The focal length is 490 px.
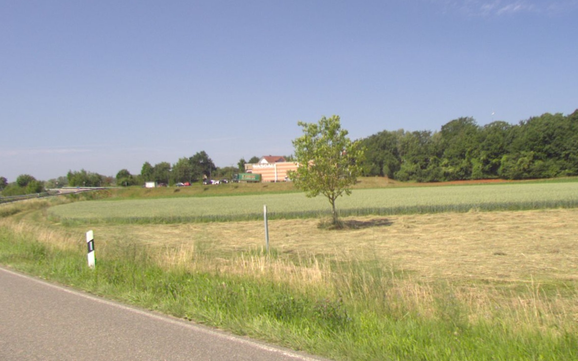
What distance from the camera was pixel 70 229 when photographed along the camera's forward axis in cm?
3813

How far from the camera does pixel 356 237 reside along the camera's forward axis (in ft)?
82.9

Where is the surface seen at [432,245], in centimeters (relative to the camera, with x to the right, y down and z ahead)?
(635, 279, 2132)

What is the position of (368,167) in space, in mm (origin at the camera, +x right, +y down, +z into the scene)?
(4551, -697, 27827)

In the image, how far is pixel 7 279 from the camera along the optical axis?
1041 cm

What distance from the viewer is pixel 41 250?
1479cm

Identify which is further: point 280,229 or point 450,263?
point 280,229

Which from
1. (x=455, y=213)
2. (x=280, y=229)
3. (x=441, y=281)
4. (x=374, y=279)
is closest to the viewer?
(x=441, y=281)

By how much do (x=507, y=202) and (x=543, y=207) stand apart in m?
2.52

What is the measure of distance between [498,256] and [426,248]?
4120 millimetres

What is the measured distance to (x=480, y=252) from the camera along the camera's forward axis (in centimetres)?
1809

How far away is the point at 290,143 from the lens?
98.2ft

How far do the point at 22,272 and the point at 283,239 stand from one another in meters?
15.4

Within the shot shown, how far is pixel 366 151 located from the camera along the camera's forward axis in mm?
29005

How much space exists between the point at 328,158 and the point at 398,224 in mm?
6536

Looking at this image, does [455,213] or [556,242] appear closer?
[556,242]

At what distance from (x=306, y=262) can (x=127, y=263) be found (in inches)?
282

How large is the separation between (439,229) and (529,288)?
1645 cm

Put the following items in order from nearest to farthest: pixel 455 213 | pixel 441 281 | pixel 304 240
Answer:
1. pixel 441 281
2. pixel 304 240
3. pixel 455 213

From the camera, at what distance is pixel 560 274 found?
12123 mm

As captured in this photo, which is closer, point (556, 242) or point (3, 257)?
point (3, 257)

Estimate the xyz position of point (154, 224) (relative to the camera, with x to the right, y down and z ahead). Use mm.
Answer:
(-10611, 3432, 39613)

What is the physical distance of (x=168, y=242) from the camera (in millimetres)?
25202
